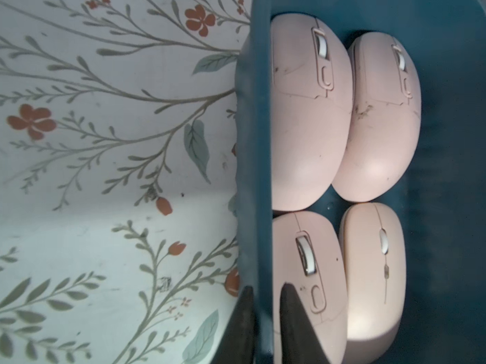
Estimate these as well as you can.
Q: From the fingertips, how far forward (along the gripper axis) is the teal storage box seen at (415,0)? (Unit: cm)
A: Something like 9.4 cm.
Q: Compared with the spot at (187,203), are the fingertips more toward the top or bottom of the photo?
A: The fingertips are nearer the bottom of the photo than the spot at (187,203).
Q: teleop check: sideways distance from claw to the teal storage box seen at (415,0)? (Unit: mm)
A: It's 82 mm to the right.
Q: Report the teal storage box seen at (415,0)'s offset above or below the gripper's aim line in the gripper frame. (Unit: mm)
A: Move the gripper 107 mm up.
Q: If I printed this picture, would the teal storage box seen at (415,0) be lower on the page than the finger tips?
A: No.
